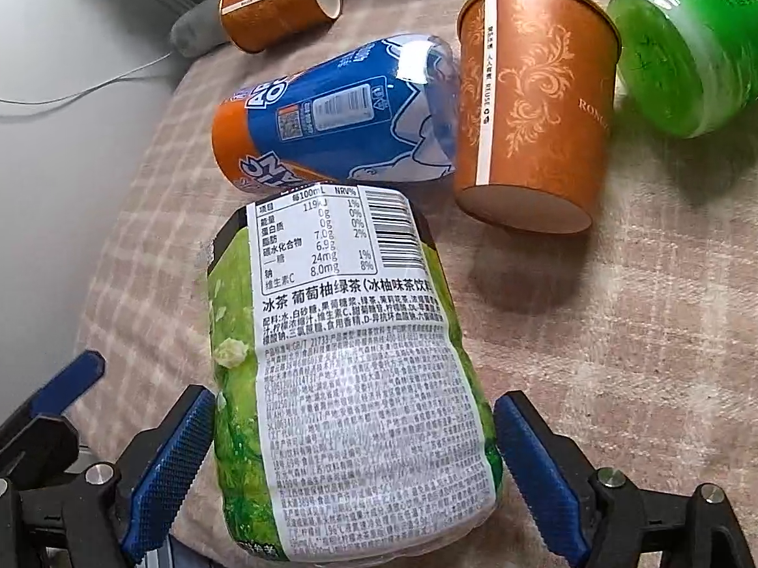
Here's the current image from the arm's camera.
How distant is the larger cup at <535, 109> from the green tea bottle at <349, 389>?
They're about 9.6 cm apart.
the depth at the larger cup at <535, 109>?
10.4 cm, roughly.
So how far away from us is the smaller cup at <281, 8> in this picture?
Close to 25.0 cm.
